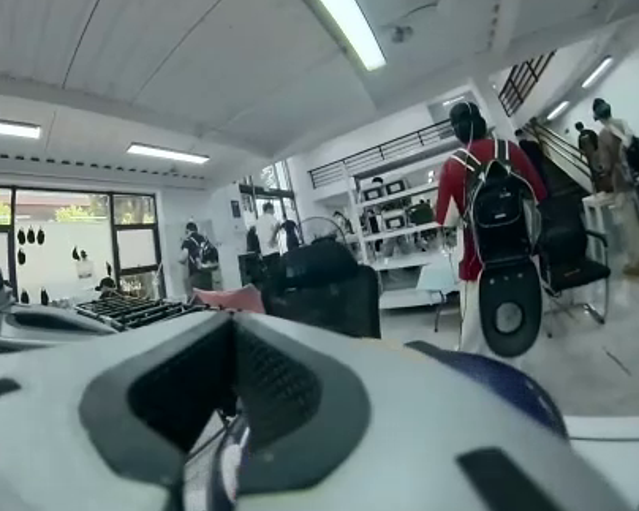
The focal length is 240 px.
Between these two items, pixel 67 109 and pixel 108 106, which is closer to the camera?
pixel 67 109

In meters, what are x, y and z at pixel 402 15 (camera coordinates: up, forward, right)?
(2.061, 1.595, 0.971)

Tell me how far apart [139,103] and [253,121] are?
154.3cm

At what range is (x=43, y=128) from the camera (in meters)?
1.19

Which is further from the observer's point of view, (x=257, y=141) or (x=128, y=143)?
(x=257, y=141)

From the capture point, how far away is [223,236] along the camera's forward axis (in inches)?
200.12

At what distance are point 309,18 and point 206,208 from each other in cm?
428.4

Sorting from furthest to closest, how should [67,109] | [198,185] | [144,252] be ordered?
[198,185] > [144,252] > [67,109]

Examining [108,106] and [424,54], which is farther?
[424,54]

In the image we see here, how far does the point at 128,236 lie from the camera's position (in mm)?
3400

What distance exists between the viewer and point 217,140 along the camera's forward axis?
279.1 cm

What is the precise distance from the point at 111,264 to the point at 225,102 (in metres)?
3.36

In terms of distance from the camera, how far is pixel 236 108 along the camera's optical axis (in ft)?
7.76

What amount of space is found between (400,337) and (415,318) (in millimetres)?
410

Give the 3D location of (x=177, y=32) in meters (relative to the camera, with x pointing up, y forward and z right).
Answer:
(1.645, 1.056, -0.931)

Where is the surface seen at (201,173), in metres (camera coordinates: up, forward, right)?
(1.649, 4.257, -2.356)

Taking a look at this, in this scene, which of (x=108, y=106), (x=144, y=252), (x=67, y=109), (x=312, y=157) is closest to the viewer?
(x=67, y=109)

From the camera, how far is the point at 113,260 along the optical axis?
3136 millimetres

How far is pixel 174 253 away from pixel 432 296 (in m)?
4.12

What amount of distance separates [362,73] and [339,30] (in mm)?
828

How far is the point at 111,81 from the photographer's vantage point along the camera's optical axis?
1.18 meters

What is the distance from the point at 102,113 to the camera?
4.419ft

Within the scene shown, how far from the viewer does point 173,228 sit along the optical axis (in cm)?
397.3
